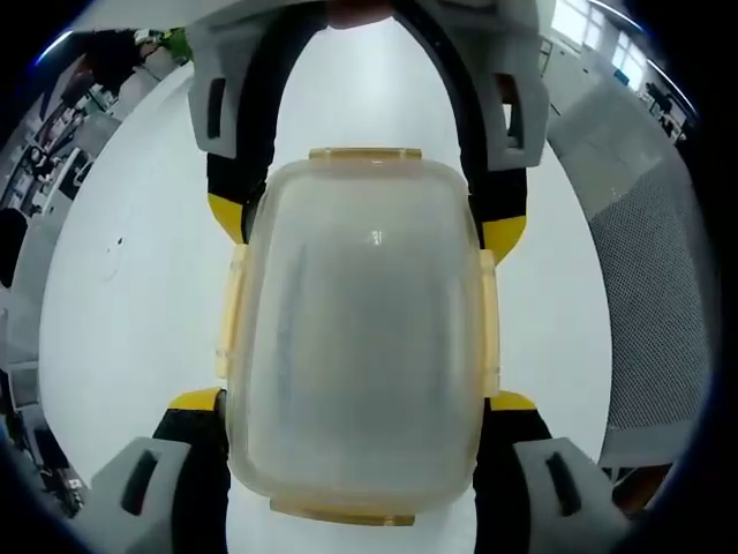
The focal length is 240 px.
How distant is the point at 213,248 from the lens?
195 mm

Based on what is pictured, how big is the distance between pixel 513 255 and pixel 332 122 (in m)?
0.236

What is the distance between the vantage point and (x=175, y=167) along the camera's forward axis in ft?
0.826

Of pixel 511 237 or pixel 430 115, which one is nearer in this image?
pixel 511 237

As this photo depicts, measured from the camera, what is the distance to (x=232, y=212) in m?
0.104

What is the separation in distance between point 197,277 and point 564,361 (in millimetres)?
327

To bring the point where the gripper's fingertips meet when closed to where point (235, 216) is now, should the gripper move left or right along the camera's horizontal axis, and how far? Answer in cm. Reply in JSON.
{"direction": "left", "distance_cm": 6.0}

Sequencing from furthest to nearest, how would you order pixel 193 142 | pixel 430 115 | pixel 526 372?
1. pixel 193 142
2. pixel 430 115
3. pixel 526 372

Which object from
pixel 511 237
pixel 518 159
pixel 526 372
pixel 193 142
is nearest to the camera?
pixel 518 159

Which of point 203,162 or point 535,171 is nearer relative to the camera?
point 535,171

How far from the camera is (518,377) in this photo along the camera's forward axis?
0.462 ft

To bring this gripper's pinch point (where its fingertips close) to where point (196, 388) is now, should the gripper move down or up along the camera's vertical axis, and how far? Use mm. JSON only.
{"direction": "down", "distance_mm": 42}

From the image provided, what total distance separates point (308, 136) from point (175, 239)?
0.185 m

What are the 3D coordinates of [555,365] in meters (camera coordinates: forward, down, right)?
(0.140, 0.068, 0.152)

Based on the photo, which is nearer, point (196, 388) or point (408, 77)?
point (196, 388)

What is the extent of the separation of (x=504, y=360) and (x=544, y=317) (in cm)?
5.2

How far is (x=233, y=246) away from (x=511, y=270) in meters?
0.235

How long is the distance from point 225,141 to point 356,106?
9.61 inches

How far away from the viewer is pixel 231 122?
0.064 meters

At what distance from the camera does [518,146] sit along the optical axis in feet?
0.198

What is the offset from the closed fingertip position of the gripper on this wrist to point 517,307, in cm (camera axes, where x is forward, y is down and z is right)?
(3.4, -2.9, 11.9)

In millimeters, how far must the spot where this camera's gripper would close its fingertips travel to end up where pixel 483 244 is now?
90

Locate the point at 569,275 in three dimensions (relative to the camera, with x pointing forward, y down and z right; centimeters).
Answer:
(16.2, -0.3, 18.5)

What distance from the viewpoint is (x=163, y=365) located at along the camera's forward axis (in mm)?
162

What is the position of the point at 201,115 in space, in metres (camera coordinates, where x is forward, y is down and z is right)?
(0.060, -0.061, -0.061)

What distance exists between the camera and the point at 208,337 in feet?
0.552

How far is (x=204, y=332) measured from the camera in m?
0.170
